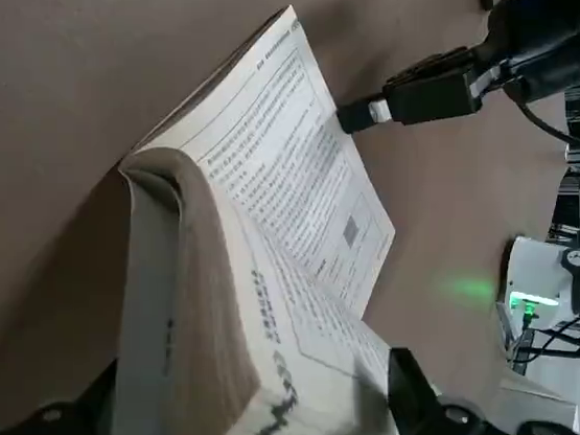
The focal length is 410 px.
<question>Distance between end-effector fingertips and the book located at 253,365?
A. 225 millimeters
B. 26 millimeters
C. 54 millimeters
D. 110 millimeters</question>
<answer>C.</answer>
